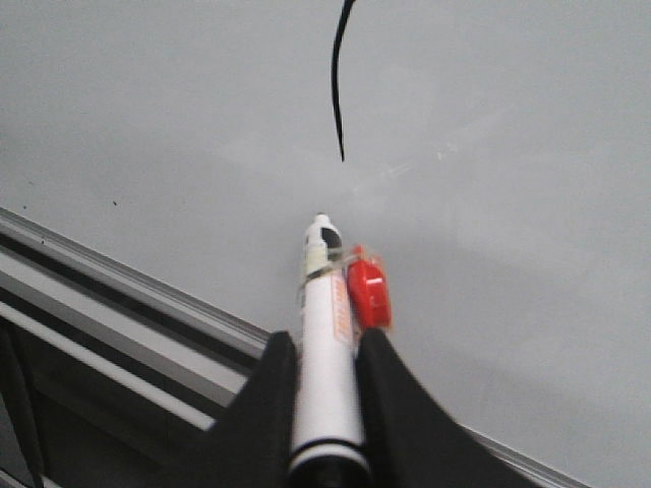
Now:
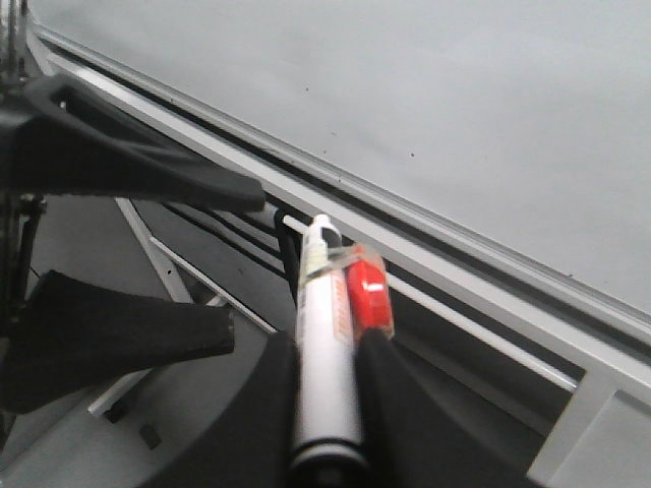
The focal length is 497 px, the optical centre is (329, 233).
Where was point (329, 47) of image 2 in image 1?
[19, 76]
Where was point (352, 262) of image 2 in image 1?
moved
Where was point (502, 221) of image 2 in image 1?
[212, 278]
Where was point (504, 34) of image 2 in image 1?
[182, 61]
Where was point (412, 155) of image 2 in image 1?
[114, 203]
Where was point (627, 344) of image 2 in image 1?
hidden
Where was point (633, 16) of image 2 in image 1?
[284, 42]
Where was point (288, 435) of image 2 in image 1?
on the gripper
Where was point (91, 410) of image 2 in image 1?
out of view
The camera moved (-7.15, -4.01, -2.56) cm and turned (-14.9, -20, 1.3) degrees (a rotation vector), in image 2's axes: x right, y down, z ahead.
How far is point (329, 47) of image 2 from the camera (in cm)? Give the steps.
Match in image 1: (19, 76)
Lens distortion: small
Without the rotation = (19, 76) rotated by (14.9, 20, -1.3) degrees = (199, -42)
Parallax in x = 199 - 329 = -130 px
Pixels from centre = 199 - 329 = -130 px
Depth = (focal length * move right - pixels from centre * move ahead) / parallax = (497 * (-7.15) - (-130) * (-2.56)) / (-130) = (-3553.55 - 332.8) / (-130) = -3886.35 / (-130) = 29.9 cm
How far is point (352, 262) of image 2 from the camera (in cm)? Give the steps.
Match in image 1: it moved, so can't triangulate
Estimated depth ≈ 14.7 cm
